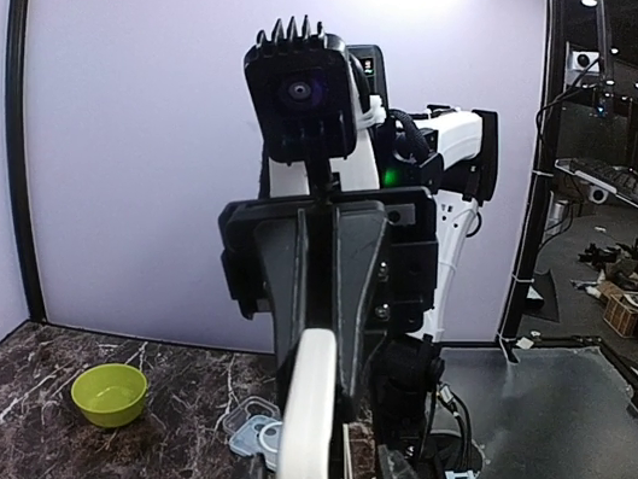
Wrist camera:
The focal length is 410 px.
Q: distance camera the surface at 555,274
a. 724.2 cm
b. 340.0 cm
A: b
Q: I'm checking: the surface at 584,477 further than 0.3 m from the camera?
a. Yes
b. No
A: a
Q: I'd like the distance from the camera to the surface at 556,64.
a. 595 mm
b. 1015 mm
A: a
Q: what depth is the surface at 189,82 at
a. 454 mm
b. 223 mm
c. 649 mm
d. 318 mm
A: c
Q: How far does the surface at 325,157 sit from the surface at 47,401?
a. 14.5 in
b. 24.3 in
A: b
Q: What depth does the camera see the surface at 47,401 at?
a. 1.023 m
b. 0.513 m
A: b
